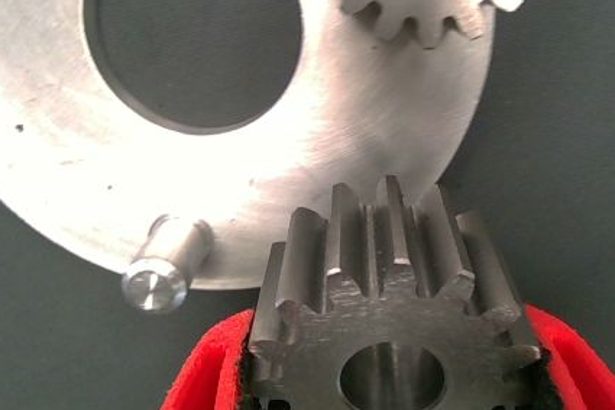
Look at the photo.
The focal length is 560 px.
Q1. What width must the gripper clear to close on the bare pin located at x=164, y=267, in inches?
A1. 0.5

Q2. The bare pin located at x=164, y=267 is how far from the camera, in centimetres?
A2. 12.2

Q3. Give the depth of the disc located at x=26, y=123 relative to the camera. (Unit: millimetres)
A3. 134

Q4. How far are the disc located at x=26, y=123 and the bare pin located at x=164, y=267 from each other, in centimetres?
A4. 5.1

